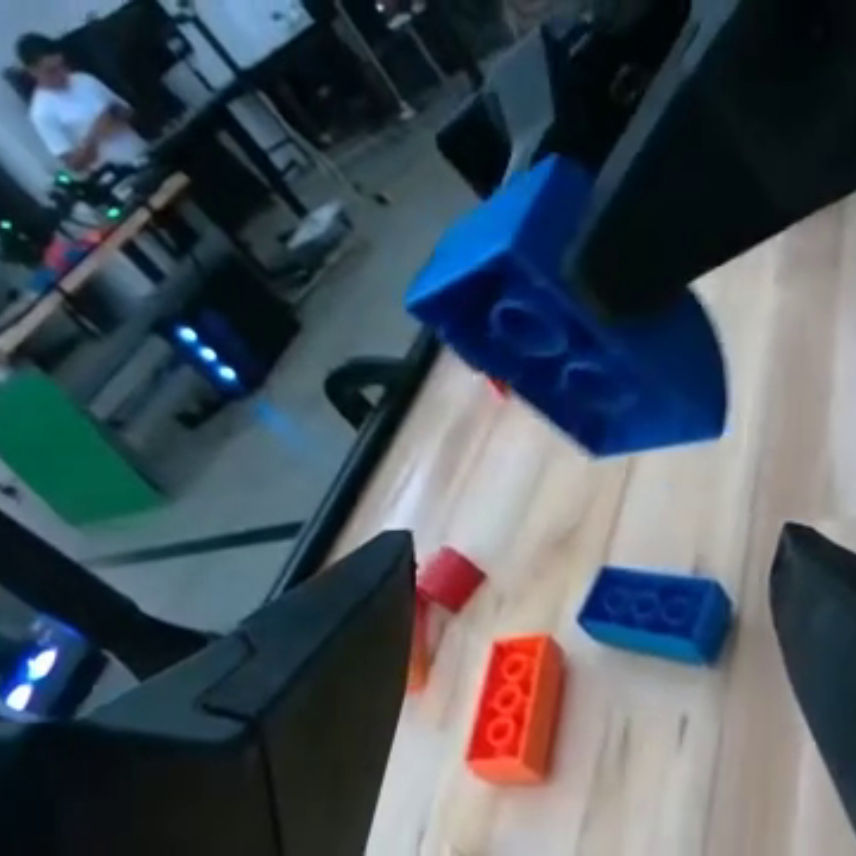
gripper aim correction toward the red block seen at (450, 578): left 5.1 centimetres; down 17.8 centimetres
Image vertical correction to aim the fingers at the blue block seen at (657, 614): down
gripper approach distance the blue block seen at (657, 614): 20.3 centimetres
